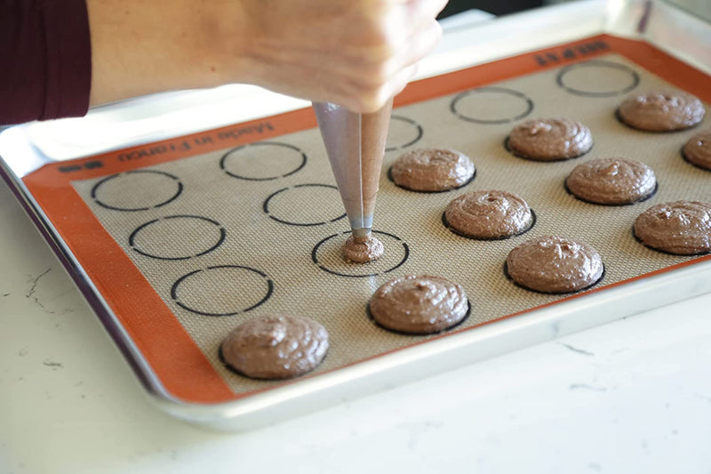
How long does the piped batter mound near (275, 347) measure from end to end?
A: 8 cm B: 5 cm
B
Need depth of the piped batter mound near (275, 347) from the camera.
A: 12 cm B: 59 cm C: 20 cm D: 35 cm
B
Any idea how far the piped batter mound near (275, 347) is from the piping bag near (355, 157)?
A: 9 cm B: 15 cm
A
